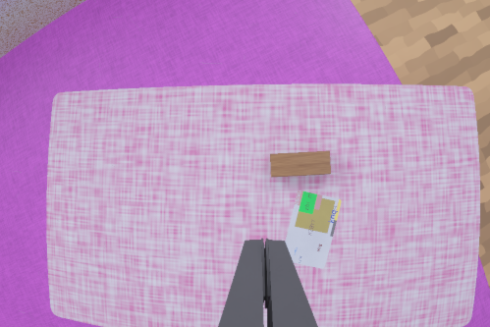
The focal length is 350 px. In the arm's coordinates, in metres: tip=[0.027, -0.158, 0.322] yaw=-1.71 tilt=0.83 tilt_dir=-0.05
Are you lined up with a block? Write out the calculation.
Block: pixel (299, 164)
Spot straight below the gripper: (269, 202)
Error right in the image ≈ 0.033 m
Error up in the image ≈ 0.045 m
Image right, in the arm's axes = (cos(yaw), sin(yaw)) = (cos(-1.71), sin(-1.71)) = (-0.139, -0.990)
Image up, in the arm's axes = (-sin(yaw), cos(yaw)) = (0.990, -0.139)
Move = error right × image right + error up × image up = 0.033 × (-0.139, -0.990) + 0.045 × (0.990, -0.139) = (0.040, -0.039) m
New position = tip + move = (0.027, -0.158) + (0.040, -0.039) = (0.067, -0.197) m
Distance to move = √(0.040² + (-0.039)²) = 0.056 m
Lined up (within 0.02 m)? 0.056 ≥ 0.02, so no
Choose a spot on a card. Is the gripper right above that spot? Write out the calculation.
Card: pixel (312, 228)
Spot straight below the gripper: (269, 202)
Error right in the image ≈ 0.052 m
Error up in the image ≈ -0.030 m
Image right, in the arm's axes = (cos(yaw), sin(yaw)) = (cos(-1.71), sin(-1.71)) = (-0.139, -0.990)
Image up, in the arm's axes = (-sin(yaw), cos(yaw)) = (0.990, -0.139)
Move = error right × image right + error up × image up = 0.052 × (-0.139, -0.990) + (-0.030) × (0.990, -0.139) = (-0.037, -0.047) m
New position = tip + move = (0.027, -0.158) + (-0.037, -0.047) = (-0.010, -0.205) m
Distance to move = √((-0.037)² + (-0.047)²) = 0.060 m
Lined up (within 0.02 m)? 0.060 ≥ 0.02, so no
